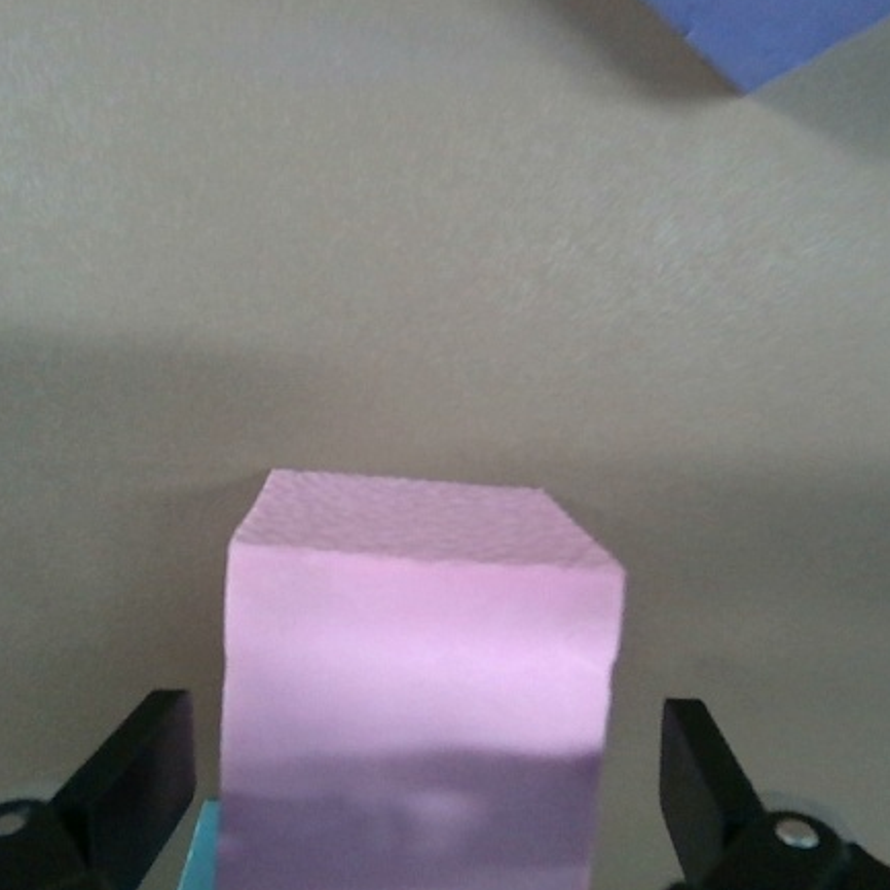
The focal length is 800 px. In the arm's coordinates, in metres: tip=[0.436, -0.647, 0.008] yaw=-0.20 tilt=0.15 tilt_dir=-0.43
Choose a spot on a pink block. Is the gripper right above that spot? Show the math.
Pink block: at (424, 627)
Where the gripper would land: (429, 737)
Offset right in the picture: about -0.005 m
Offset up in the picture: about 0.043 m
Picture right, in the arm's axes = (cos(yaw), sin(yaw)) = (cos(-0.20), sin(-0.20)) = (0.980, -0.199)
Picture up, in the arm's axes = (-sin(yaw), cos(yaw)) = (0.199, 0.980)
Move = offset right * picture right + offset up * picture up = -0.005 * (0.980, -0.199) + 0.043 * (0.199, 0.980) = (0.004, 0.043) m
Goal = tip + move = (0.436, -0.647) + (0.004, 0.043) = (0.440, -0.604) m
Length of the move = sqrt(0.004^2 + 0.043^2) = 0.043 m
Lined up (within 0.02 m)? 0.043 >= 0.02, so no
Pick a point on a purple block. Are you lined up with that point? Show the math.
Purple block: at (763, 5)
Where the gripper would land: (429, 737)
Offset right in the picture: about 0.062 m
Offset up in the picture: about 0.141 m
Picture right, in the arm's axes = (cos(yaw), sin(yaw)) = (cos(-0.20), sin(-0.20)) = (0.980, -0.199)
Picture up, in the arm's axes = (-sin(yaw), cos(yaw)) = (0.199, 0.980)
Move = offset right * picture right + offset up * picture up = 0.062 * (0.980, -0.199) + 0.141 * (0.199, 0.980) = (0.089, 0.126) m
Goal = tip + move = (0.436, -0.647) + (0.089, 0.126) = (0.525, -0.521) m
Length of the move = sqrt(0.089^2 + 0.126^2) = 0.154 m
Lined up (within 0.02 m)? 0.154 >= 0.02, so no
